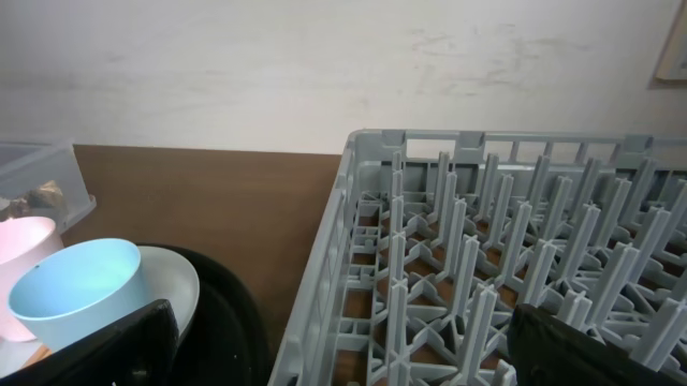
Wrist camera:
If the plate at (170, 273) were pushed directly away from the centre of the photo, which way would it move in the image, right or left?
left
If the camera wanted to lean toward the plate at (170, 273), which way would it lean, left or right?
left
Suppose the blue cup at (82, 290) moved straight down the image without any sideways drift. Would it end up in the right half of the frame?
no
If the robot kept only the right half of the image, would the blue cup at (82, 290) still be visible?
no
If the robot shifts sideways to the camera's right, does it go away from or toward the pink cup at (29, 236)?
away from
